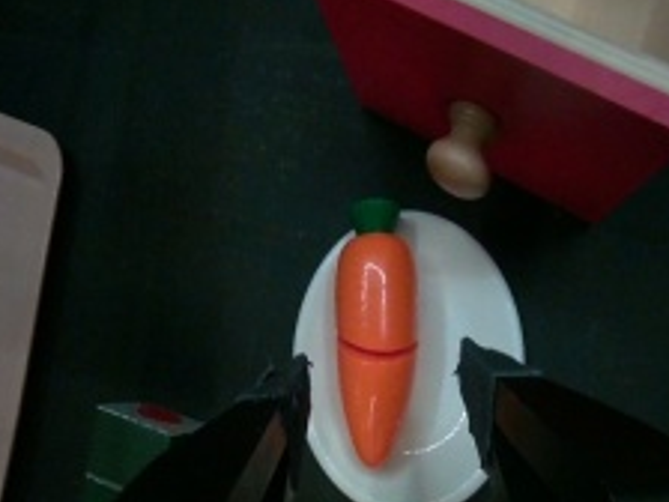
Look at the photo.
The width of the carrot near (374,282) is 2.8 centimeters.
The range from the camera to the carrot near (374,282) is 17.5 centimeters.
